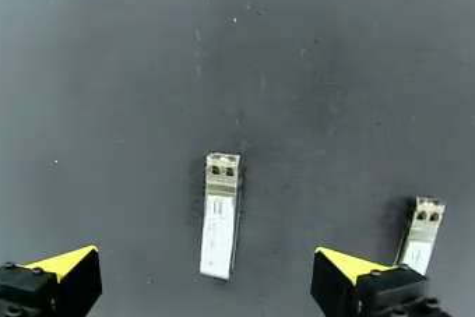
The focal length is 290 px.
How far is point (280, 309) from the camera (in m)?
0.12
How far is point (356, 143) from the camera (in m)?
0.11
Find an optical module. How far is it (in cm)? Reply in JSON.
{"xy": [218, 214], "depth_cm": 12.8}
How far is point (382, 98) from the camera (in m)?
0.11
